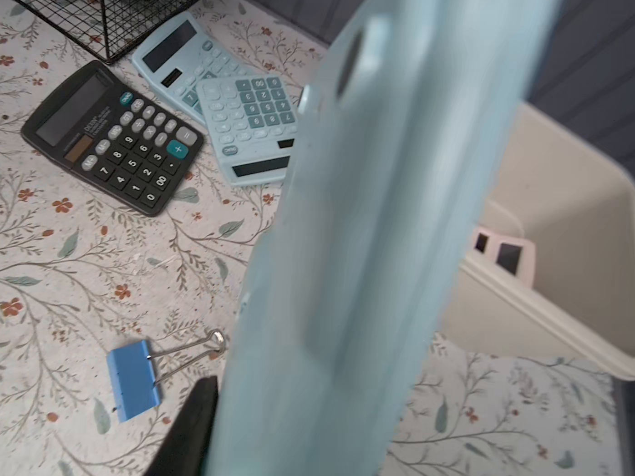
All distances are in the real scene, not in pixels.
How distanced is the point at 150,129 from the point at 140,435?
0.908 feet

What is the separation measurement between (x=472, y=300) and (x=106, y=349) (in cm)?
31.0

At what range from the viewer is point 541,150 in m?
0.364

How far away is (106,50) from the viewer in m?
0.334

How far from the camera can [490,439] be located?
1.212 feet

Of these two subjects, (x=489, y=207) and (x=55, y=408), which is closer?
(x=55, y=408)

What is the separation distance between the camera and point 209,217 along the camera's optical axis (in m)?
0.327

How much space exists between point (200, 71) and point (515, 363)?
20.09 inches

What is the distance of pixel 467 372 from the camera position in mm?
389

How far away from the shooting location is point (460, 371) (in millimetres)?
386

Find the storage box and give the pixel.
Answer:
[576,316]

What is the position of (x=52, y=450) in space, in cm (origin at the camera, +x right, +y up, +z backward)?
(-20.0, -15.1, -20.8)

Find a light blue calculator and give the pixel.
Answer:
(373, 245)

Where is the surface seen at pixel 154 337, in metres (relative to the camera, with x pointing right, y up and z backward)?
(-0.150, -0.085, -0.264)

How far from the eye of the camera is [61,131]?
25.8 cm

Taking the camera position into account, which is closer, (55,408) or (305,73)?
(55,408)

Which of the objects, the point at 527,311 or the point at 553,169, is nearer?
the point at 527,311

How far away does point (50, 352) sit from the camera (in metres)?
0.225

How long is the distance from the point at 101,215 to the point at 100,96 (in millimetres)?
123
